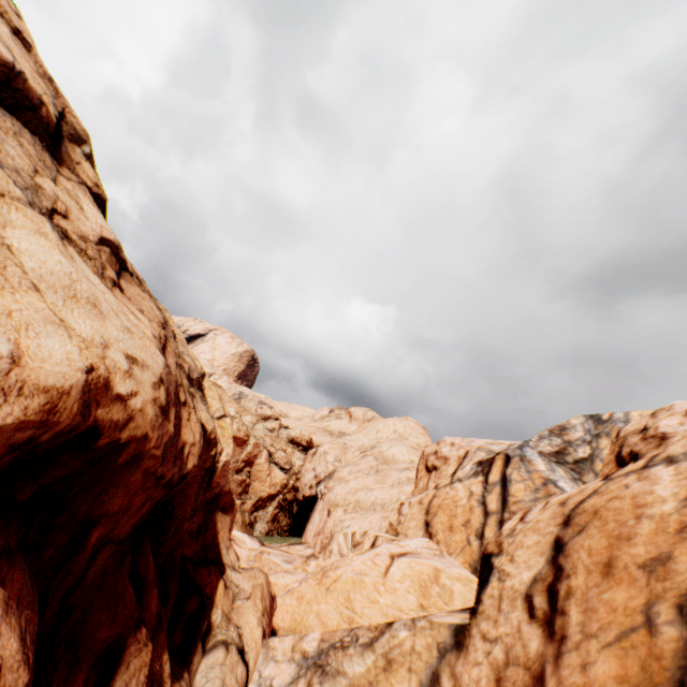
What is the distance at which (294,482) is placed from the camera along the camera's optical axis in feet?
116

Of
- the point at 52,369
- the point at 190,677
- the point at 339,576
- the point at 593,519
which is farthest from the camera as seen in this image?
the point at 339,576

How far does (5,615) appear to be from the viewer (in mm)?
3582

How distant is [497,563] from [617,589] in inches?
175

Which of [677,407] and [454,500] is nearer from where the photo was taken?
[677,407]

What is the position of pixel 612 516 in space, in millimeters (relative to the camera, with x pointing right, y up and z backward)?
(5599, -3610, -7152)

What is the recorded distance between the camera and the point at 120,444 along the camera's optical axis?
532 cm

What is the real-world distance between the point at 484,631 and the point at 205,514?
10.5 metres

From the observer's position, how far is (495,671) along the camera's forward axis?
7145 millimetres

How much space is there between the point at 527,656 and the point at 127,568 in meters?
8.14

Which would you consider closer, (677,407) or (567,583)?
(567,583)

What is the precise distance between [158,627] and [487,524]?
1407 cm

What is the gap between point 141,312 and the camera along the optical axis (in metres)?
8.34

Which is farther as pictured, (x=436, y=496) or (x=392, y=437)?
(x=392, y=437)

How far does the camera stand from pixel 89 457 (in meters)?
4.97

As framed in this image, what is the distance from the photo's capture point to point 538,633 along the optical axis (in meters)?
6.92

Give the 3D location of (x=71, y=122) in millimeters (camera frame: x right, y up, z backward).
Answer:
(-7111, 5765, -8977)

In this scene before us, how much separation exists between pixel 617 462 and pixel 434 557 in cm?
919

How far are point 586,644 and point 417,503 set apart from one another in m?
16.6

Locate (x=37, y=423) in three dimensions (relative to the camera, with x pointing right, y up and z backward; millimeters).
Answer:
(-3412, -890, -3824)

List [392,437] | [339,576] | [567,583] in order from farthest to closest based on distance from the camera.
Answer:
[392,437] > [339,576] > [567,583]

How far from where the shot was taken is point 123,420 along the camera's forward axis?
532 centimetres

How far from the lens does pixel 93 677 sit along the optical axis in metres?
5.26
